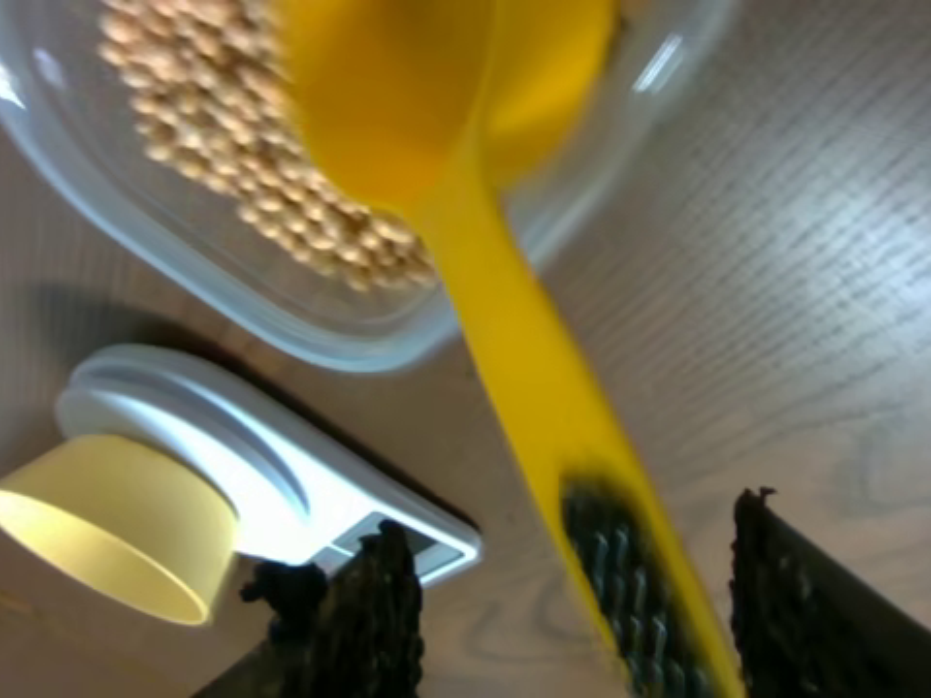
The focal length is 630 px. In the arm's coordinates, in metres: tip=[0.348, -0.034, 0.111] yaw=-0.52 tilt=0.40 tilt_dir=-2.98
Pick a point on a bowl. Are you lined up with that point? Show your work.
Bowl: at (57, 94)
Going straight down, the gripper lands at: (687, 211)
Offset right in the image ~ -0.135 m
Offset up in the image ~ 0.043 m
Image right, in the arm's axes = (cos(yaw), sin(yaw)) = (cos(-0.52), sin(-0.52)) = (0.868, -0.497)
Image up, in the arm's axes = (-sin(yaw), cos(yaw)) = (0.497, 0.868)
Move = offset right * image right + offset up * image up = -0.135 * (0.868, -0.497) + 0.043 * (0.497, 0.868) = (-0.096, 0.104) m
Target = tip + move = (0.348, -0.034) + (-0.096, 0.104) = (0.252, 0.070) m
Distance to move = sqrt((-0.096)**2 + 0.104**2) = 0.142 m
Lined up (within 0.02 m)? 0.142 >= 0.02, so no
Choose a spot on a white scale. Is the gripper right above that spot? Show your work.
White scale: at (311, 497)
Going straight down, the gripper lands at: (687, 211)
Offset right in the image ~ -0.169 m
Offset up in the image ~ -0.182 m
Image right, in the arm's axes = (cos(yaw), sin(yaw)) = (cos(-0.52), sin(-0.52)) = (0.868, -0.497)
Image up, in the arm's axes = (-sin(yaw), cos(yaw)) = (0.497, 0.868)
Move = offset right * image right + offset up * image up = -0.169 * (0.868, -0.497) + (-0.182) * (0.497, 0.868) = (-0.237, -0.074) m
Target = tip + move = (0.348, -0.034) + (-0.237, -0.074) = (0.111, -0.108) m
Distance to move = sqrt((-0.237)**2 + (-0.074)**2) = 0.248 m
Lined up (within 0.02 m)? 0.248 >= 0.02, so no
